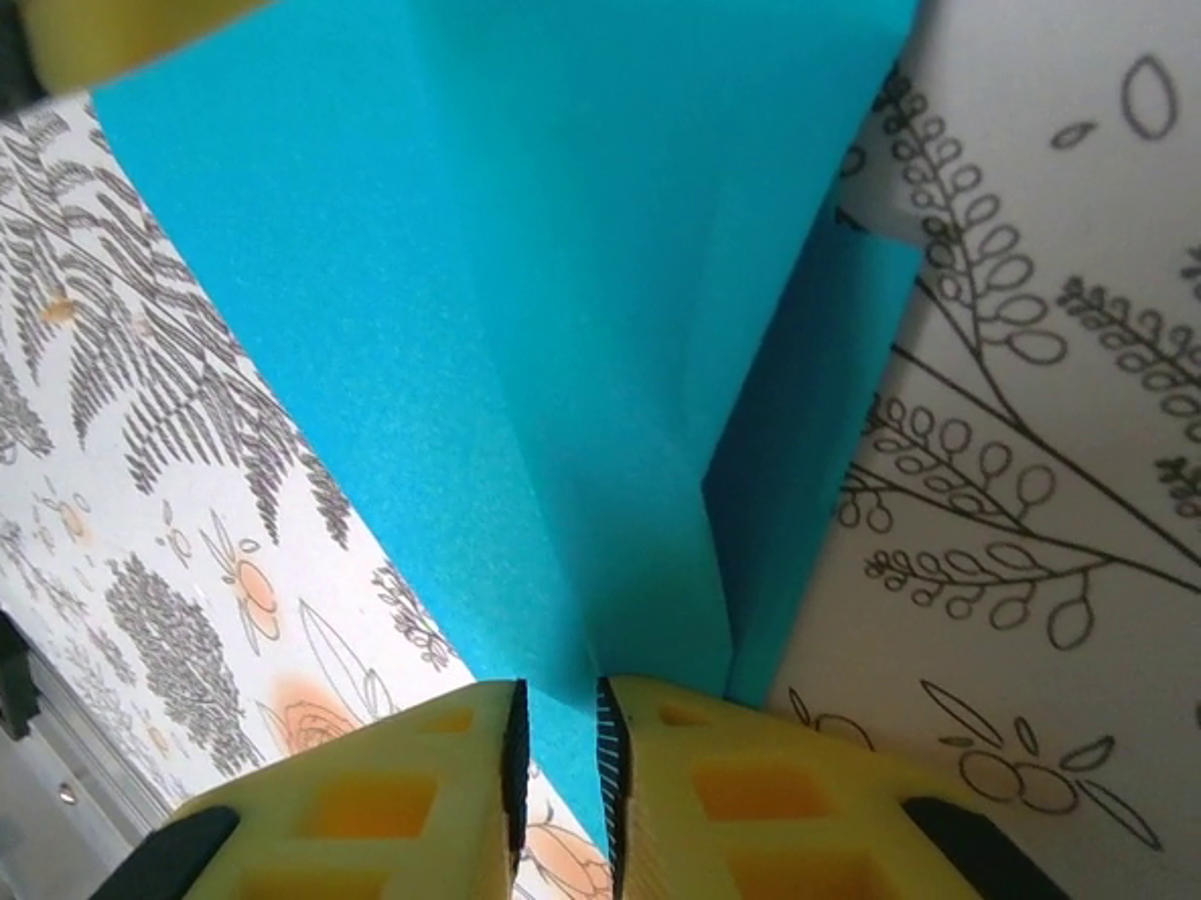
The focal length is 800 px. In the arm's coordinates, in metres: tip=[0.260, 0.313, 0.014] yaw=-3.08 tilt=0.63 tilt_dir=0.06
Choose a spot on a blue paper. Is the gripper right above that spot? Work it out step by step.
Blue paper: at (491, 189)
Going straight down, the gripper lands at: (577, 704)
Gap right in the image ≈ -0.005 m
Gap up in the image ≈ 0.060 m
Image right, in the arm's axes = (cos(yaw), sin(yaw)) = (cos(-3.08), sin(-3.08)) = (-0.998, -0.062)
Image up, in the arm's axes = (-sin(yaw), cos(yaw)) = (0.062, -0.998)
Move = gap right × image right + gap up × image up = -0.005 × (-0.998, -0.062) + 0.060 × (0.062, -0.998) = (0.009, -0.060) m
New position = tip + move = (0.260, 0.313) + (0.009, -0.060) = (0.269, 0.253) m
Distance to move = √(0.009² + (-0.060)²) = 0.061 m
Lined up (within 0.02 m)? 0.061 ≥ 0.02, so no
